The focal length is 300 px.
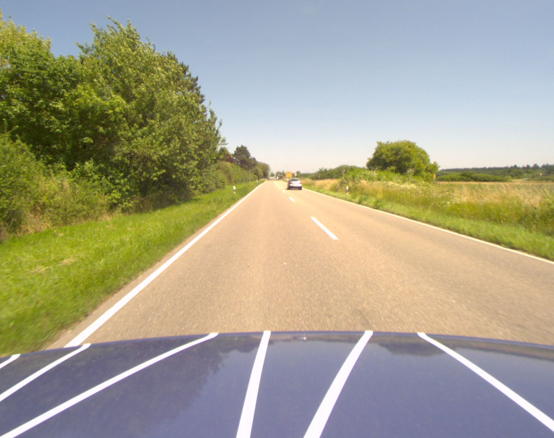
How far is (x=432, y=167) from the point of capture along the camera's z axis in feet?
108

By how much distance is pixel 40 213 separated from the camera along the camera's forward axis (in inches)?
419

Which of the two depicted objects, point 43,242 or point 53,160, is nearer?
point 43,242

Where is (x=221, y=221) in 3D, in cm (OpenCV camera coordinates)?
(-216, 7, 1154)

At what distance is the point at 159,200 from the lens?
1751 centimetres

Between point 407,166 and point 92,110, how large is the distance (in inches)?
1161

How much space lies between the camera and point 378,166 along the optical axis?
34.5 meters

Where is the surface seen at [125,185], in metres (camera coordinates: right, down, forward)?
(-7.34, -1.63, 14.18)

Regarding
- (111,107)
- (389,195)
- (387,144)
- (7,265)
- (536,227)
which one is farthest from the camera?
(387,144)

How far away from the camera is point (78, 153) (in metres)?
13.7

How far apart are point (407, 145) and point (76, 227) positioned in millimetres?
32603

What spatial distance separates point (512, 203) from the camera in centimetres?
1012

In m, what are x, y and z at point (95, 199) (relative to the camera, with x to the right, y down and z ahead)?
(-7.86, -0.86, 12.75)

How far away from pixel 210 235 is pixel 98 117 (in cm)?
886

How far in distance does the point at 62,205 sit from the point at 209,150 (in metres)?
9.82

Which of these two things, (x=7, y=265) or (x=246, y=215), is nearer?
(x=7, y=265)

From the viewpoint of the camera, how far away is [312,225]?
34.0ft

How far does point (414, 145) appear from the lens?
33.4 meters

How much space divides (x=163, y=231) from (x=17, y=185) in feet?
15.3

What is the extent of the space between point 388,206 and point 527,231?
6.22 m

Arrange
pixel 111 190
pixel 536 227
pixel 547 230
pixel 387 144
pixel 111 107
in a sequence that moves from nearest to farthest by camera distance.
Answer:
pixel 547 230 < pixel 536 227 < pixel 111 107 < pixel 111 190 < pixel 387 144

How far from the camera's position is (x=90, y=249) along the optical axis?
7.43 metres

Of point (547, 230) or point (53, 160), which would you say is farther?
point (53, 160)
